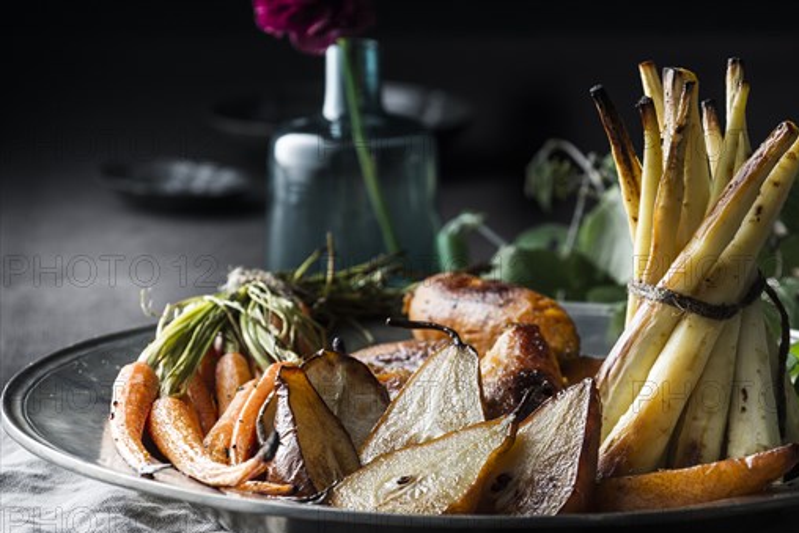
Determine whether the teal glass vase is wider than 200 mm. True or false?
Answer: False.
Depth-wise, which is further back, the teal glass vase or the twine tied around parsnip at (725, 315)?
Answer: The teal glass vase.
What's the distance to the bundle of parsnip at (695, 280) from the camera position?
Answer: 857 mm.
